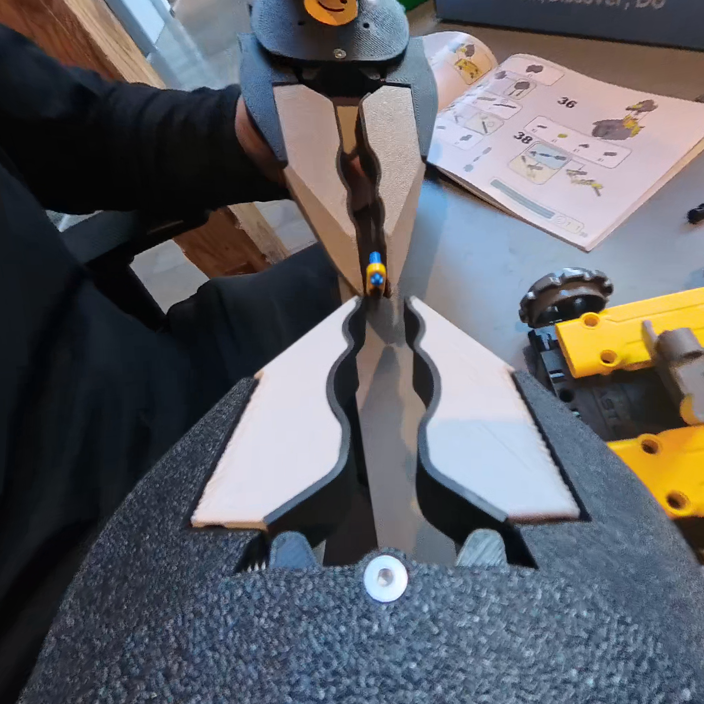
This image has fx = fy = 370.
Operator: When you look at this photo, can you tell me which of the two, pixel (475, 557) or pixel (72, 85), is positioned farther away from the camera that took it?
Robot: Pixel (72, 85).
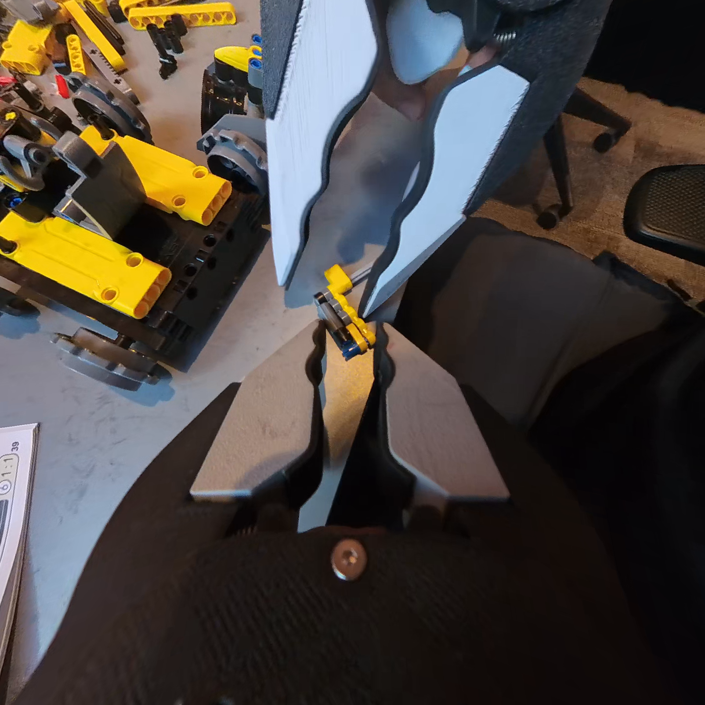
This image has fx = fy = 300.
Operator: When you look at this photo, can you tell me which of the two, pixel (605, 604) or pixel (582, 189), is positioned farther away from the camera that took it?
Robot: Pixel (582, 189).
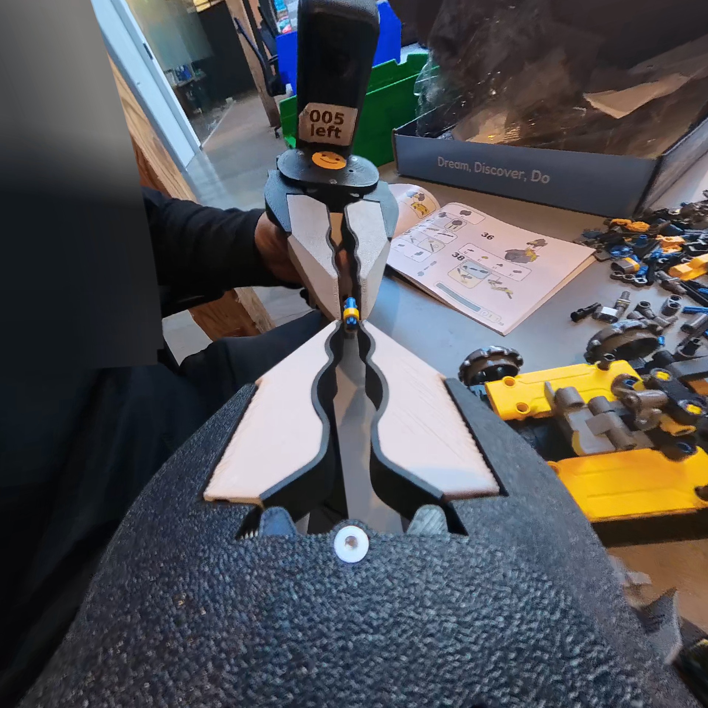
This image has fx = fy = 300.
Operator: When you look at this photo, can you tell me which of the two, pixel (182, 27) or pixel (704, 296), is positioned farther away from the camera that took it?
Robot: Pixel (182, 27).
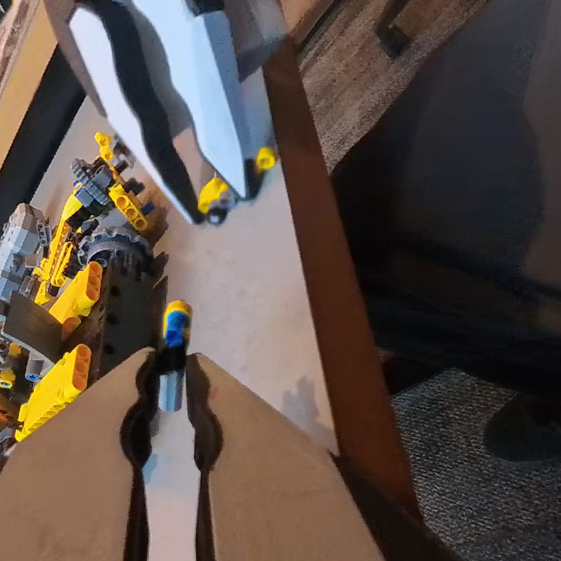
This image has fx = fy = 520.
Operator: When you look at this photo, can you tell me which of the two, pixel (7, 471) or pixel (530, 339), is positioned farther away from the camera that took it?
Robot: Pixel (530, 339).
